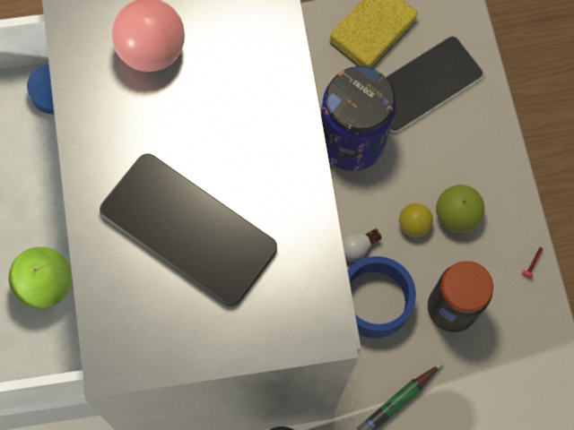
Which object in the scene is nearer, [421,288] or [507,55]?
[421,288]

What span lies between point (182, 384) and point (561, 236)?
4.680ft

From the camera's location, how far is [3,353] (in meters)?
1.19

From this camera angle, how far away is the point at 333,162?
1544 mm

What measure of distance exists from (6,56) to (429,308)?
0.59 metres

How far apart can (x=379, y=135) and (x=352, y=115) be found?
4.9cm

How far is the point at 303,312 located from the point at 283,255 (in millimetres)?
54

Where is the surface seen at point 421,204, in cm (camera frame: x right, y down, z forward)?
(16.7, -1.3, 151.1)

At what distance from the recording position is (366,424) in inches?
57.00

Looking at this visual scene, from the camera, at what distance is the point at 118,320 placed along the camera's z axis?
3.496ft

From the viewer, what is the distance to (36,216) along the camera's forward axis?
4.034 feet

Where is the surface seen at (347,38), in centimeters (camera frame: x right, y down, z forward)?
(7.9, -23.1, 158.0)

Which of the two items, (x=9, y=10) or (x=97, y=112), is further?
(x=9, y=10)

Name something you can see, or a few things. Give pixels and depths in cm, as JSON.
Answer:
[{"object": "marker", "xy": [397, 400], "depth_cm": 145.6}, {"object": "phone", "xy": [431, 81], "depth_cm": 158.8}]

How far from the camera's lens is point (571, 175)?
2370 millimetres

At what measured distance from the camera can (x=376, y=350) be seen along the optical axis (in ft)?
4.89

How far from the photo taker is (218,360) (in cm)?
105.7
